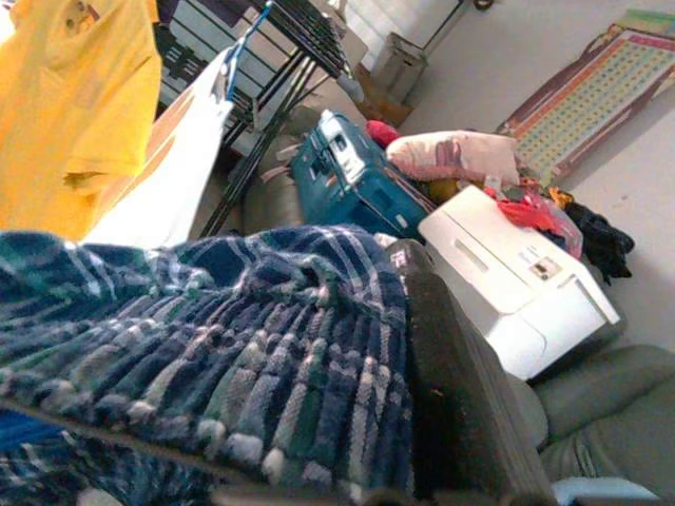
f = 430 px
[request] Compute the depth of pixel [361, 270] in camera coordinates. Answer in inches. Reply in plain English.
[reply] Depth: 3.0 inches.
[request] Compute the depth of pixel [75, 487] in camera coordinates. Answer in inches. Reply in plain English.
[reply] Depth: 4.3 inches.
[request] Compute the depth of pixel [531, 338] in camera coordinates. Answer in inches. Reply in plain English.
[reply] Depth: 39.3 inches.
